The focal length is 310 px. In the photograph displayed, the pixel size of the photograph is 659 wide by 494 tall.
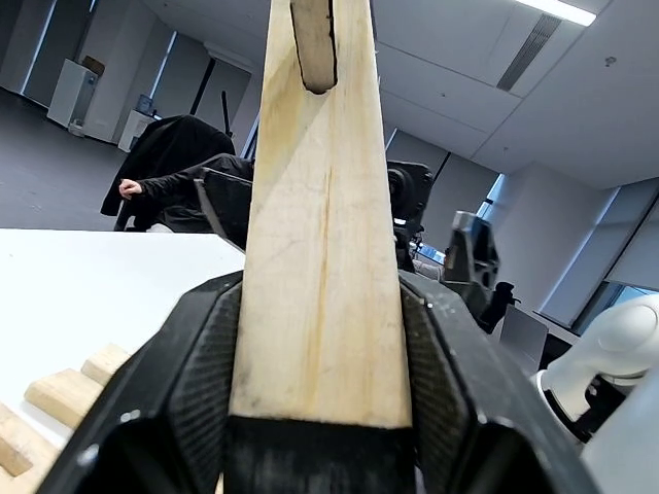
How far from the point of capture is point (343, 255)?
80 mm

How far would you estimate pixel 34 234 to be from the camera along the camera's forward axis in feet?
1.684

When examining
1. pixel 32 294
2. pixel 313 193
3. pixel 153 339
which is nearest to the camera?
pixel 153 339

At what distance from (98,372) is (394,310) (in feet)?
1.195

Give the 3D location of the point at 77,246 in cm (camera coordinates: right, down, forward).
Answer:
(-43.9, -2.8, 54.8)

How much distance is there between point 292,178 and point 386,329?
0.049m

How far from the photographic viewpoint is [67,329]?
1.207 ft

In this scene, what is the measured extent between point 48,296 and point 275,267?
0.476 metres

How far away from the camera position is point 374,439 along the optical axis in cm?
6.6

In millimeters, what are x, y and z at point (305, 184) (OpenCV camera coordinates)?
(-7, -22, 88)

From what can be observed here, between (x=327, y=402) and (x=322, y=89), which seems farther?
(x=322, y=89)

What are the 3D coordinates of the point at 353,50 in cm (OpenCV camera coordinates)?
(0.8, -6.9, 10.2)

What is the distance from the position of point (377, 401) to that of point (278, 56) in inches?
4.24

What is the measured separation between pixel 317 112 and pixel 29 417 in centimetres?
34.6

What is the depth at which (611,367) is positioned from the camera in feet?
0.889

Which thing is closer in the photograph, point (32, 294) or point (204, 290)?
point (204, 290)

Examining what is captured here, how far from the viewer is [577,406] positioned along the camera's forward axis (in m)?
0.283

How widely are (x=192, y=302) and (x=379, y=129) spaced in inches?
2.86

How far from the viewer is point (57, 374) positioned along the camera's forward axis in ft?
0.939

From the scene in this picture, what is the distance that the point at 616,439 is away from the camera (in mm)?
232

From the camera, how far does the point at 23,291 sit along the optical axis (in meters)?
0.386

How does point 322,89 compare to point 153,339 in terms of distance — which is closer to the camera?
point 153,339

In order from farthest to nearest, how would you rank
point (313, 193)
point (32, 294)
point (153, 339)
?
point (32, 294) → point (313, 193) → point (153, 339)
